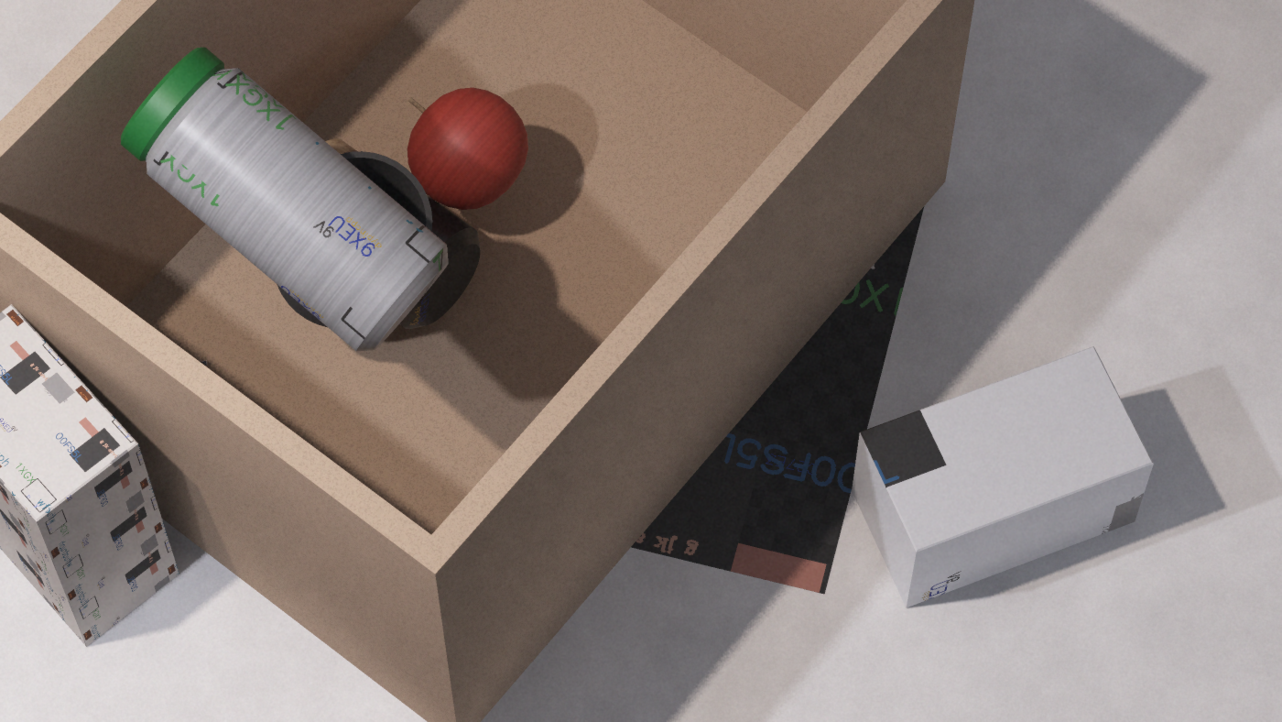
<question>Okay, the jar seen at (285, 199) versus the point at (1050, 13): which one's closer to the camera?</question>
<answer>The jar seen at (285, 199)</answer>
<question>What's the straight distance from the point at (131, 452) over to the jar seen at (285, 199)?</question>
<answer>Approx. 0.14 m</answer>
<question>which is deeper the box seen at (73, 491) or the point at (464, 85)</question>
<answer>The point at (464, 85)</answer>
